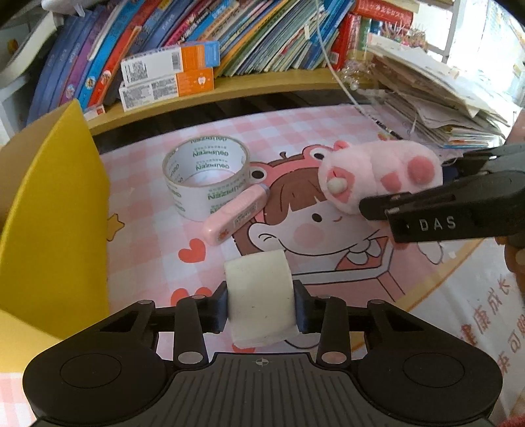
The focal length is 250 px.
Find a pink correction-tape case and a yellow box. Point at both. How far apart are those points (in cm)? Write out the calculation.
Pink correction-tape case: pixel (235, 218), depth ≈ 20.4 cm
Yellow box: pixel (56, 223), depth ≈ 11.8 cm
Difference across the image ≈ 11.2 cm
Depth difference = 20.4 - 11.8 = 8.6 cm
Distance = √(difference across the image² + depth difference²) = √(11.2² + 8.6²) = 14.1 cm
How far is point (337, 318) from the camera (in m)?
0.082
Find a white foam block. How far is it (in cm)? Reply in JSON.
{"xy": [259, 296], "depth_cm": 13.1}
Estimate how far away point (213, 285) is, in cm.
18.6
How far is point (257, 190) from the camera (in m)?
0.218
